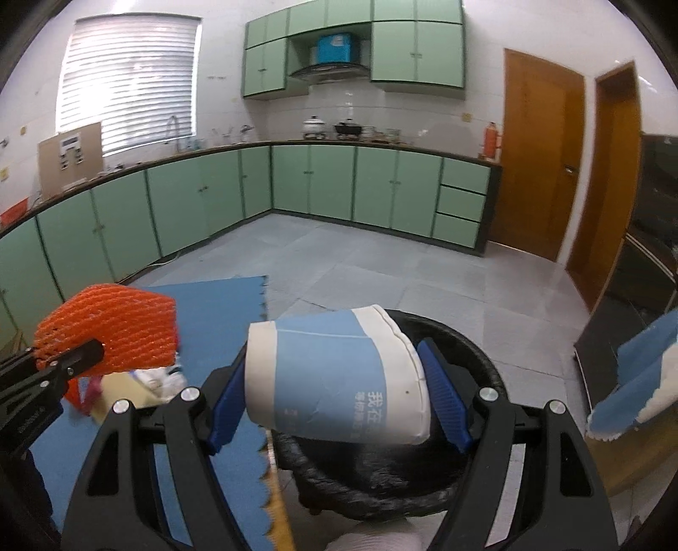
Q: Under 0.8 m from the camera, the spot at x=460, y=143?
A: nope
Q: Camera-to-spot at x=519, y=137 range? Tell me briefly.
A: 1.68 m or so.
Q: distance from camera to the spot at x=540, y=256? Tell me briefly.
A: 2.04 m from the camera.
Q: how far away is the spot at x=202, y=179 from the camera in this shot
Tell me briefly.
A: About 1.72 m from the camera.
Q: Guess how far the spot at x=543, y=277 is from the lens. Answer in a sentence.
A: The spot at x=543, y=277 sits about 1.66 m away.
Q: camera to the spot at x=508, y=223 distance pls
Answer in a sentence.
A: The camera is 2.08 m from the spot at x=508, y=223.
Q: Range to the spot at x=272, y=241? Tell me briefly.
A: Looks like 2.01 m.
